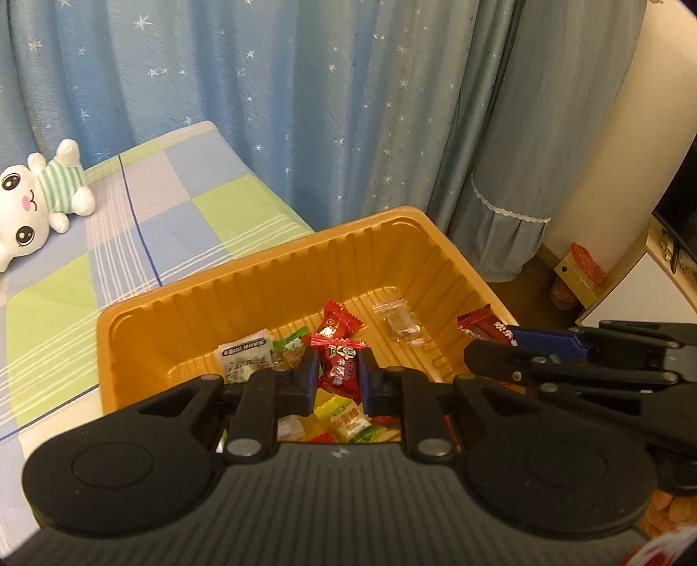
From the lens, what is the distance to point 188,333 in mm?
225

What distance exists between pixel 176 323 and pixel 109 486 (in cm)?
19.1

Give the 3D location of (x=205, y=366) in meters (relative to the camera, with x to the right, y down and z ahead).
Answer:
(-0.106, 0.072, 0.236)

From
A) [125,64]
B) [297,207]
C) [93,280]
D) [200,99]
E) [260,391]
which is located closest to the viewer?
[260,391]

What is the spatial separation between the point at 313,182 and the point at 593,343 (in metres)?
0.82

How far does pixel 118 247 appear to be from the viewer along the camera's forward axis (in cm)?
30.6

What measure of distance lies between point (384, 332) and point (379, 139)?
906 millimetres

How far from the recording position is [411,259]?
0.885 ft

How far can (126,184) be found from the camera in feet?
1.25

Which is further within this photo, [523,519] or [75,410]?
[75,410]

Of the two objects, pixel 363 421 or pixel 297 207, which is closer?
pixel 363 421

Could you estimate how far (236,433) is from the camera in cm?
6.5

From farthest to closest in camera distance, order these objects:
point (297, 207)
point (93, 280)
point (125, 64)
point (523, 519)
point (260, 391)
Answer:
point (297, 207), point (125, 64), point (93, 280), point (260, 391), point (523, 519)

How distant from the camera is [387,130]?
0.99 metres

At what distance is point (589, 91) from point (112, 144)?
1.21m

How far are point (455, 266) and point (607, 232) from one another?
1.31m

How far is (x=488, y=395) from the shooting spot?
0.274 ft

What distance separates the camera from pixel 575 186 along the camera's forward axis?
1.04 metres

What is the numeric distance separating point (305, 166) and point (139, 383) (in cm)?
74.8

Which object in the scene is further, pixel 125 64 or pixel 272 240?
pixel 125 64

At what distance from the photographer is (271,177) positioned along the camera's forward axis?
2.740 feet

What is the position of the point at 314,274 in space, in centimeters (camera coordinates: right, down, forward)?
(-2.0, -0.2, 25.1)

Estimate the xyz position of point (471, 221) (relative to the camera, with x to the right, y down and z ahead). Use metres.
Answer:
(0.492, -0.206, 1.139)
